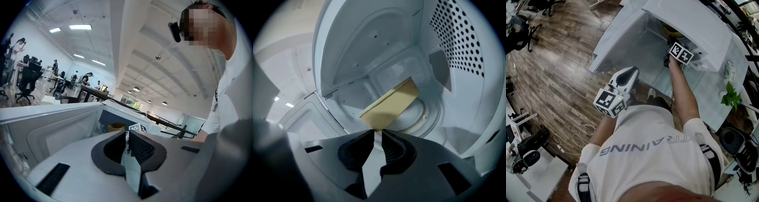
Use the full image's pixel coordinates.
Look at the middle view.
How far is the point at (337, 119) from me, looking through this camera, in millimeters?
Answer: 184
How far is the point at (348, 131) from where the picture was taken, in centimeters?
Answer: 20.5
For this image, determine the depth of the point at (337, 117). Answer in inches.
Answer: 7.4
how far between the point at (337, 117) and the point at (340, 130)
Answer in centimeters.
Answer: 5.1
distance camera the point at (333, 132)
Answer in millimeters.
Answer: 166
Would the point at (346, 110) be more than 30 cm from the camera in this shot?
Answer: No.
